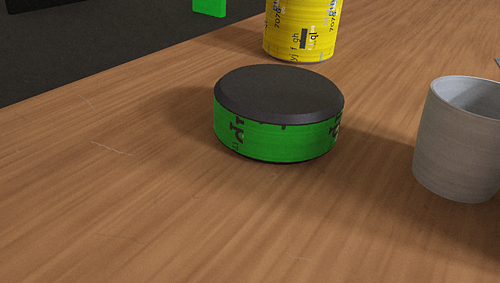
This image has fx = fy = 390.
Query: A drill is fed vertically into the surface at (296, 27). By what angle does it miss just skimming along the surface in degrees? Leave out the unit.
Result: 0
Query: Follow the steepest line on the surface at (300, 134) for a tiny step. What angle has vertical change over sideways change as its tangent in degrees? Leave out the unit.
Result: 90
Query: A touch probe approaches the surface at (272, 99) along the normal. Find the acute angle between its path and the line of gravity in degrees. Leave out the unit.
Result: 0
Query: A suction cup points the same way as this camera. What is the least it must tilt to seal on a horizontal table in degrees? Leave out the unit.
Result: 57
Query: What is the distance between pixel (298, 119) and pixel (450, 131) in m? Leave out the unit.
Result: 0.079
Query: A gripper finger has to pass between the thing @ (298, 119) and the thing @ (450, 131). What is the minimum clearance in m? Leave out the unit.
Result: 0.045
